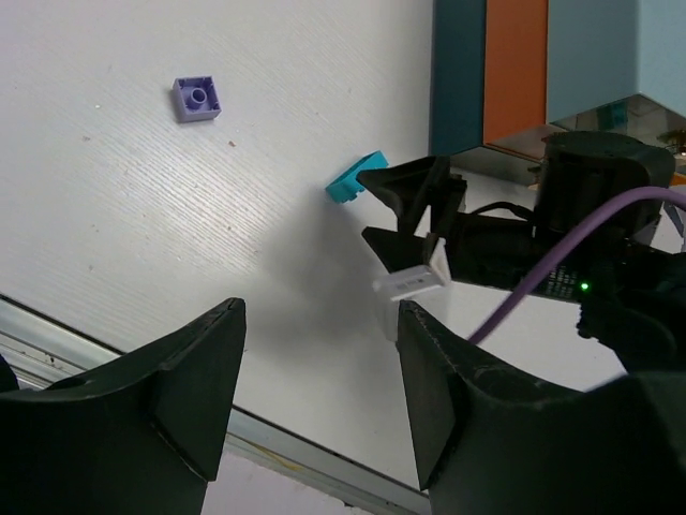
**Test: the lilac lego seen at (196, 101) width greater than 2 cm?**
yes

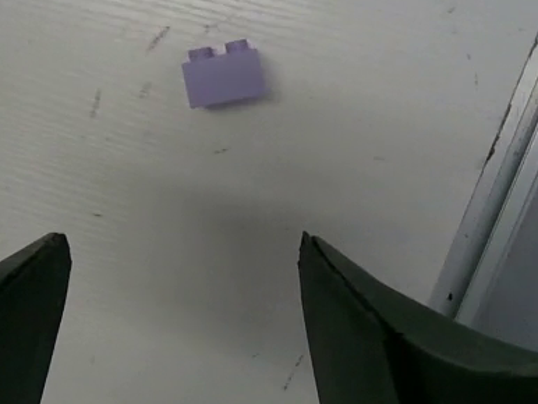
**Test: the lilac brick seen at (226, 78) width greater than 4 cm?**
no

